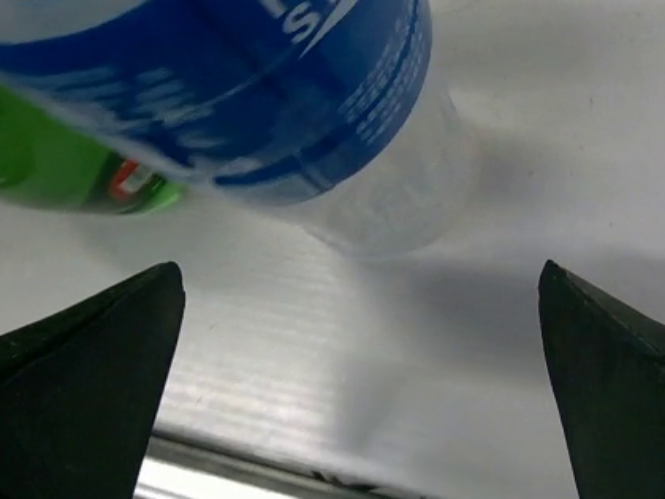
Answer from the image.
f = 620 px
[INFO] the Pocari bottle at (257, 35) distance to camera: 0.075 meters
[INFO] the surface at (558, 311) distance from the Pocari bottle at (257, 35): 0.089 meters
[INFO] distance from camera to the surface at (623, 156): 0.197 meters
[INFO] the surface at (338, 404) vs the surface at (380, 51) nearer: the surface at (380, 51)
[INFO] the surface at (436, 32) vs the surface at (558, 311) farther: the surface at (436, 32)
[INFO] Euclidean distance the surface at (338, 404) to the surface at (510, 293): 0.069 meters
